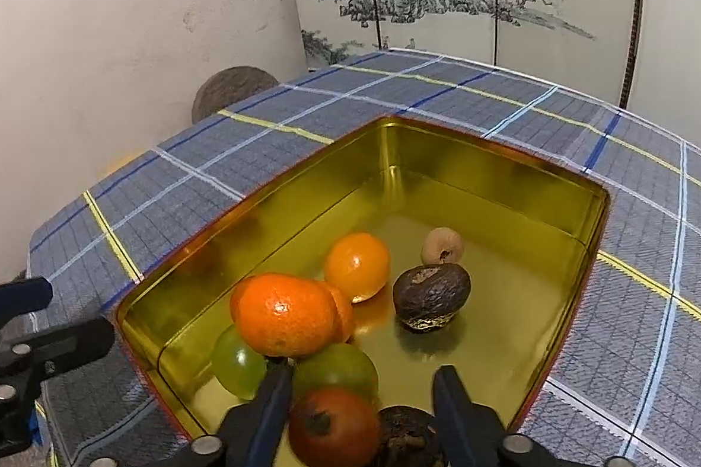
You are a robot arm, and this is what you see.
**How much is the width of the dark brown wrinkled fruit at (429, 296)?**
1.5 inches.

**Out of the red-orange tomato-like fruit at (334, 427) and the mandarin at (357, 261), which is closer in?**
The red-orange tomato-like fruit.

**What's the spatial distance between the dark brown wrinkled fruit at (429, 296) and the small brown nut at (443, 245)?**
1.7 inches.

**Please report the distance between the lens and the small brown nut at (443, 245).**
7.7 inches.

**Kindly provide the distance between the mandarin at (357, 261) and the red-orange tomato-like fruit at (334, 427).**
3.7 inches.

